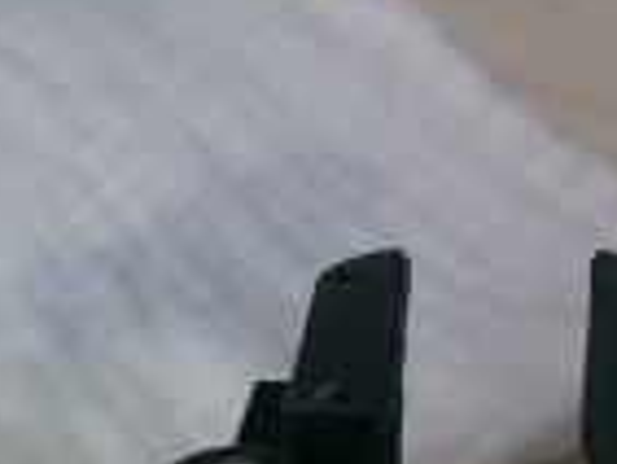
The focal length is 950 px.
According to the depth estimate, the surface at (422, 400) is 16 cm from the camera.
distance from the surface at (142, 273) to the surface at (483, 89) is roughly 8 cm
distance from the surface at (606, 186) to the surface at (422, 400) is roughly 6 cm
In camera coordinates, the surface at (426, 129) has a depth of 20 cm.
